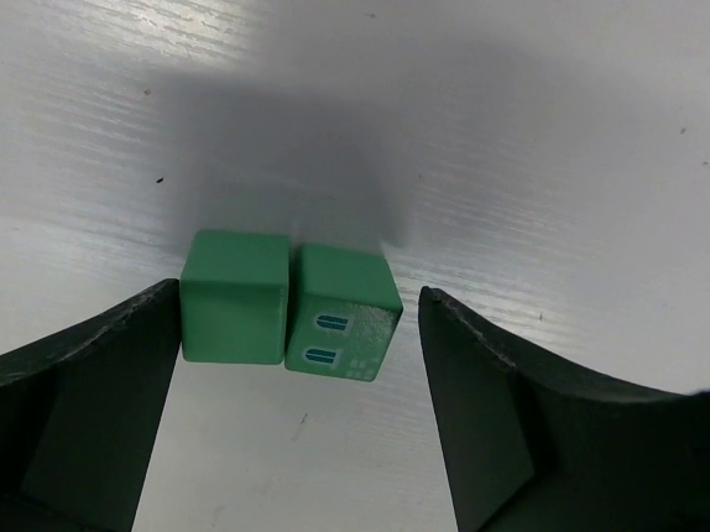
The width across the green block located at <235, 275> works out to 0.03 m.
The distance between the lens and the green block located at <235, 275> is 0.13 m.
